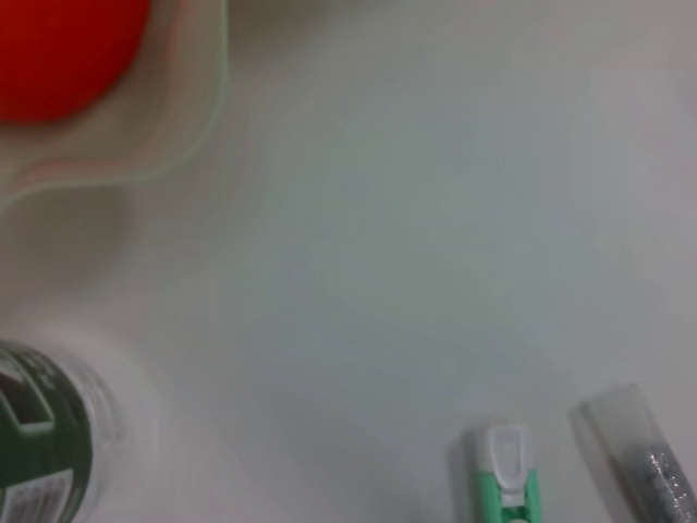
[request] Judging by depth only, is the spot at column 497, row 483 nearer to the viewer than the spot at column 373, row 105?
[reply] yes
[request] How far does the camera sit from the spot at column 449, row 130? Tell me briefly.
[reply] Measured from the camera, the spot at column 449, row 130 is 20.9 cm away.
[request] How far does the camera sit from the spot at column 427, row 99? Tell me briefly.
[reply] The spot at column 427, row 99 lies at roughly 21.0 cm from the camera.
[request] At what distance from the camera does the spot at column 691, row 89 appear? Tell me briefly.
[reply] In camera coordinates, the spot at column 691, row 89 has a depth of 21.1 cm.
[request] quick q: the spot at column 35, row 442 farther from cam than the spot at column 672, row 312?
[reply] no
